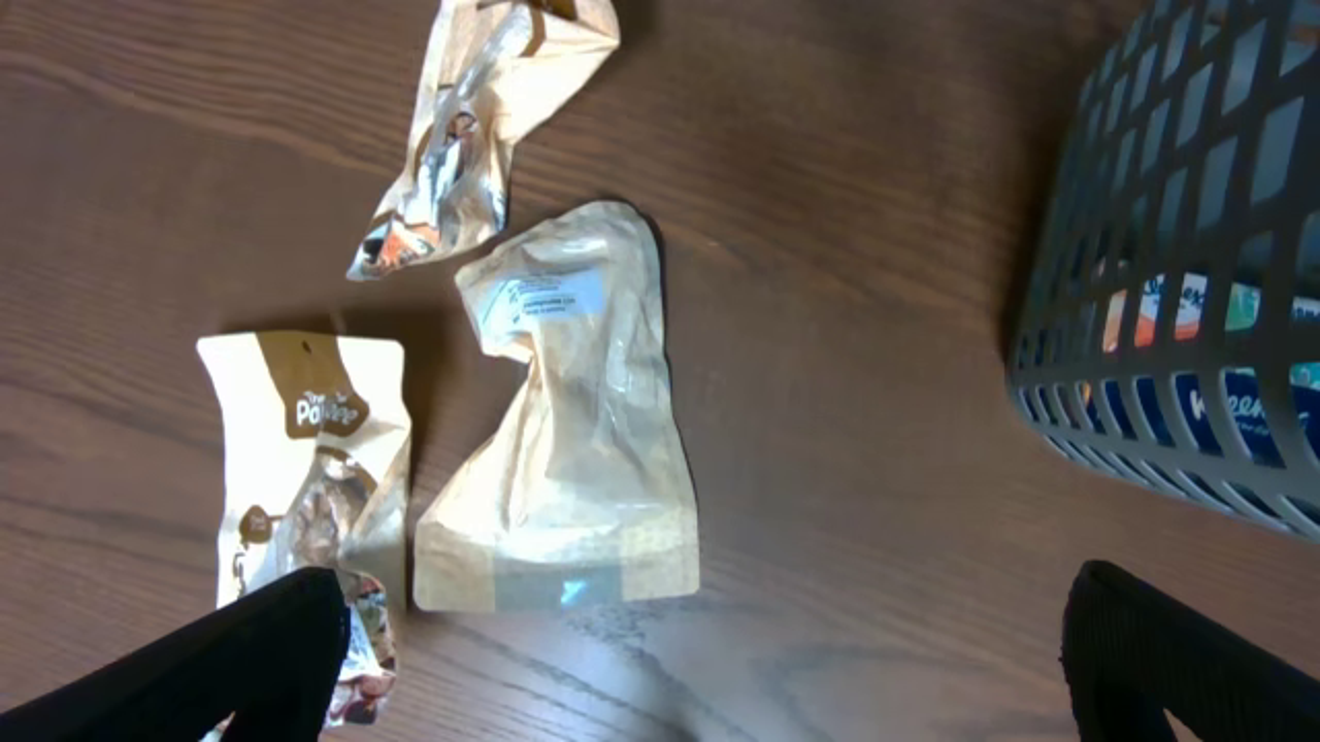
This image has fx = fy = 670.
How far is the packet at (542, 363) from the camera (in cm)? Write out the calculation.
Physical size ≈ 20.9 cm
Edges: (534, 227), (558, 606)
Apparent size = √((558 - 534)² + (606 - 227)²) = 380 px
Distance = focal length · physical size / apparent size = 670 · 20.9 / 380 = 36.8 cm
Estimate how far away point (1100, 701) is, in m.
0.08
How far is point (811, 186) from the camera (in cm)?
39.2
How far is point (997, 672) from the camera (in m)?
0.37
